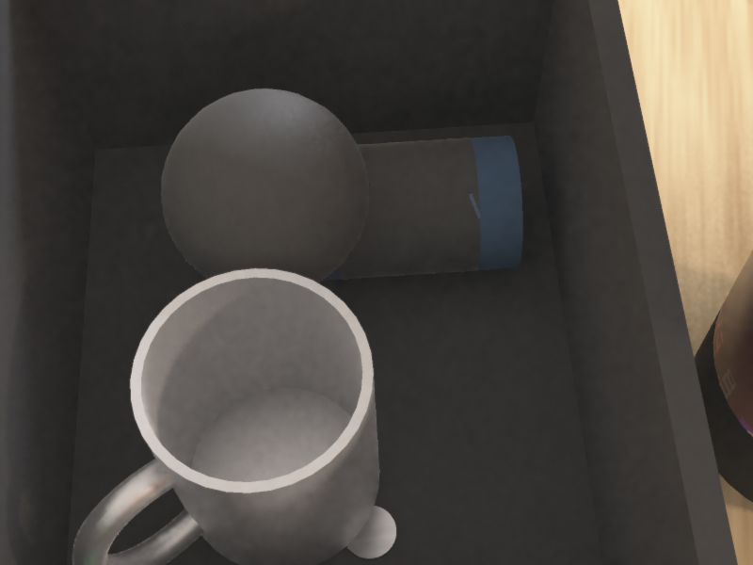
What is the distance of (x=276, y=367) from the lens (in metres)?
0.390

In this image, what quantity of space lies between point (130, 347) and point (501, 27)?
0.182 metres

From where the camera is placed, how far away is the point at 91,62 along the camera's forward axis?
0.416m

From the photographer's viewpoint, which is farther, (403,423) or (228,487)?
(403,423)

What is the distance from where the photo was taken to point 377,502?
39.1cm

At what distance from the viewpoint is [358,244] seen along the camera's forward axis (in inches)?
15.64

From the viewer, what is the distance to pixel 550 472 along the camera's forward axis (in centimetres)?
39.5

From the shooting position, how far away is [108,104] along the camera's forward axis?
0.439 metres

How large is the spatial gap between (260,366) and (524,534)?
0.108 metres

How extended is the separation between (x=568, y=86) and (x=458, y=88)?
6.7 centimetres

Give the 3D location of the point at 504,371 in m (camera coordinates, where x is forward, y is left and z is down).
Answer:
(0.413, -0.047, 0.033)

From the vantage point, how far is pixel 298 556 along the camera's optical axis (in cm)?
36.5

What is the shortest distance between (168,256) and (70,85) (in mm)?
75

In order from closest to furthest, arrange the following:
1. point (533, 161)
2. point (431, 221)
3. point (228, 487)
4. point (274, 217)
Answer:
point (228, 487)
point (274, 217)
point (431, 221)
point (533, 161)

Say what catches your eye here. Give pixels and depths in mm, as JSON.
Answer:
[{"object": "ball", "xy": [264, 186], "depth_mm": 329}, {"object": "coin", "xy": [375, 536], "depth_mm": 383}]

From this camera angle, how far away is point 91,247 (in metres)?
0.442

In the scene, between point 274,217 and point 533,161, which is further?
point 533,161

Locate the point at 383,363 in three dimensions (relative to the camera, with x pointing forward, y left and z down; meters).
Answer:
(0.416, -0.003, 0.030)
